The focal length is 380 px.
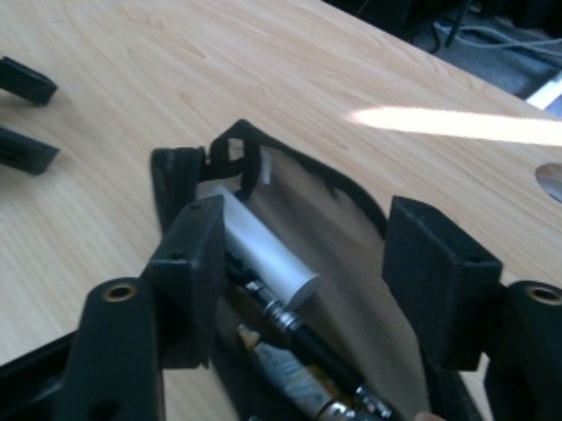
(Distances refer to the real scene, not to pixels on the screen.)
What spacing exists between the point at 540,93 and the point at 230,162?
5.392 feet

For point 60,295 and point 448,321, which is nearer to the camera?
point 448,321

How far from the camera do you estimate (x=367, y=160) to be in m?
0.301

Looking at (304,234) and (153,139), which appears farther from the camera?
(153,139)

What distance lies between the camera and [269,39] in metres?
0.407

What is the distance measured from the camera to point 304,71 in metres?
0.374

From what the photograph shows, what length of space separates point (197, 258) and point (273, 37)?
38.8 centimetres

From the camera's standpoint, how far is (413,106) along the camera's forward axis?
0.353m

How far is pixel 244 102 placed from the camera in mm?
334

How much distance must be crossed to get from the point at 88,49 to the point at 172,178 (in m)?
0.263

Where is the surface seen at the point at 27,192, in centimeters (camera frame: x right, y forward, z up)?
(-17.2, 25.1, 1.2)

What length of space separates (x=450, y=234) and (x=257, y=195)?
0.170 meters

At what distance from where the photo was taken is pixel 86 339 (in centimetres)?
5.6

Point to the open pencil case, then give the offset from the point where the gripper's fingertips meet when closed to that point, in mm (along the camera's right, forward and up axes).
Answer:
(309, 288), offset (11, 99, -37)

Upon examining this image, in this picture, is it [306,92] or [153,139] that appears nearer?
[153,139]

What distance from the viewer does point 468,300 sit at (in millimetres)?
74

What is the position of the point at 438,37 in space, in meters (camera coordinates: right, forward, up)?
(0.679, 1.666, 0.749)

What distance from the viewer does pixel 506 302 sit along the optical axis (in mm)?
70
